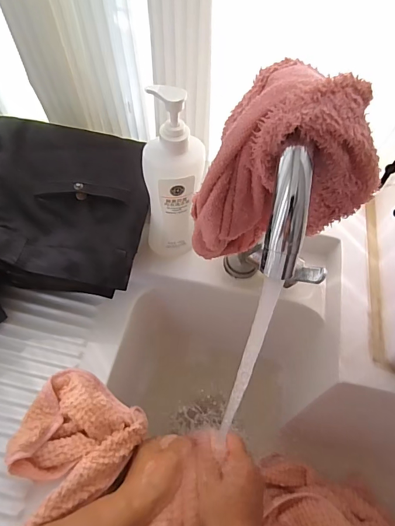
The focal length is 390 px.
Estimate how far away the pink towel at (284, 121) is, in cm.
27.8
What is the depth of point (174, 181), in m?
0.42
